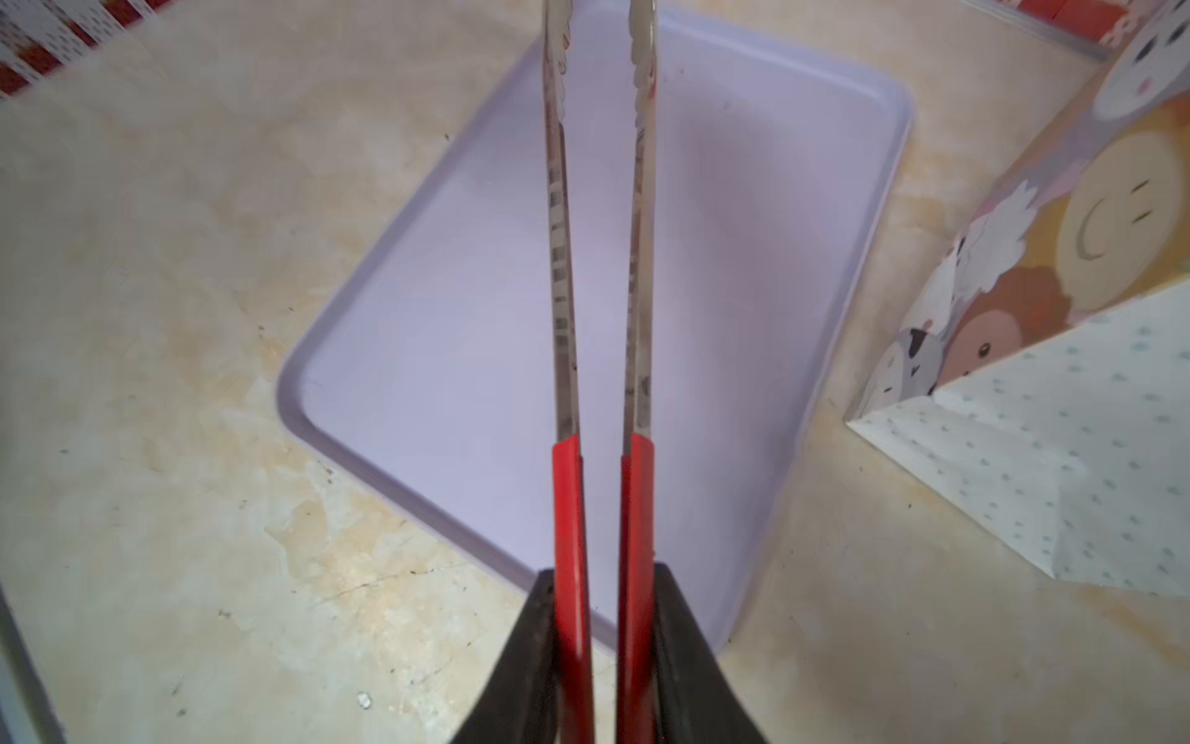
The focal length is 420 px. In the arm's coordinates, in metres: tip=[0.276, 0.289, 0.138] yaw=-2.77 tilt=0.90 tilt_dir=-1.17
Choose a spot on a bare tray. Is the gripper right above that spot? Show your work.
Bare tray: at (451, 323)
Where the gripper would land: (598, 601)
Gap right in the picture: about -0.091 m
Gap up in the picture: about 0.132 m
Picture right, in the arm's axes = (cos(yaw), sin(yaw)) = (cos(-2.77), sin(-2.77)) = (-0.932, -0.363)
Picture up, in the arm's axes = (-sin(yaw), cos(yaw)) = (0.363, -0.932)
Move = gap right * picture right + gap up * picture up = -0.091 * (-0.932, -0.363) + 0.132 * (0.363, -0.932) = (0.133, -0.090) m
Target = tip + move = (0.276, 0.289) + (0.133, -0.090) = (0.409, 0.199) m
Distance to move = sqrt(0.133^2 + (-0.090)^2) = 0.161 m
Lined up (within 0.02 m)? 0.161 >= 0.02, so no
